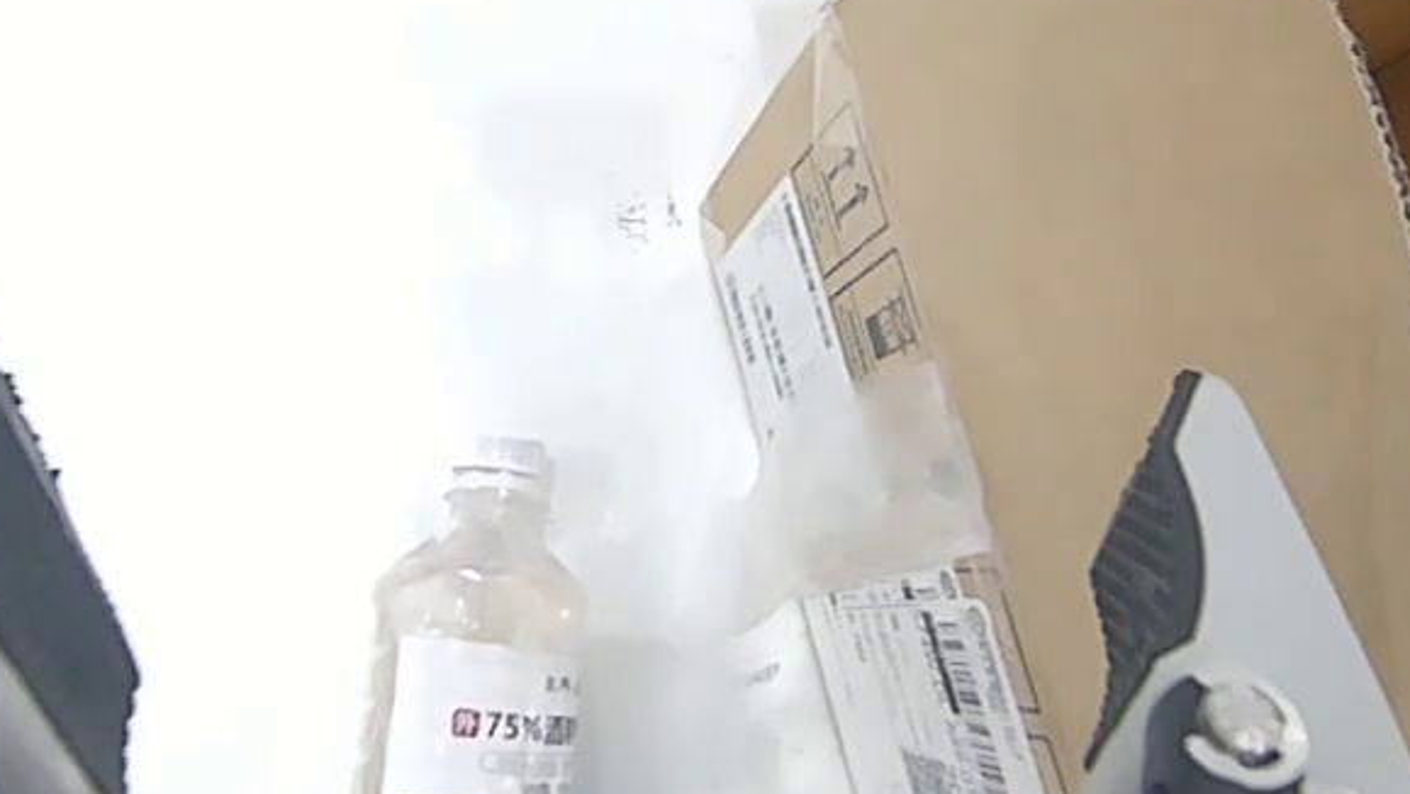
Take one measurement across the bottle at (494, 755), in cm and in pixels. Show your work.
Physical size ≈ 6.1 cm
Endpoints: (366, 742), (572, 764)
Apparent size = √((572 - 366)² + (764 - 742)²) = 207 px
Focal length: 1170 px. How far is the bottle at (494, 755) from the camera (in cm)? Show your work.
Depth = focal length × physical size / apparent size = 1170 × 6.1 / 207 = 34.5 cm
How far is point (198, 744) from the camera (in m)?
0.376
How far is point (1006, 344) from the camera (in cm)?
23.7
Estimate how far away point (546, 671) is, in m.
0.356
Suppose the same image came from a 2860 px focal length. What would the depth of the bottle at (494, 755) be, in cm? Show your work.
Depth = focal length × physical size / apparent size = 2860 × 6.1 / 207 = 84.3 cm
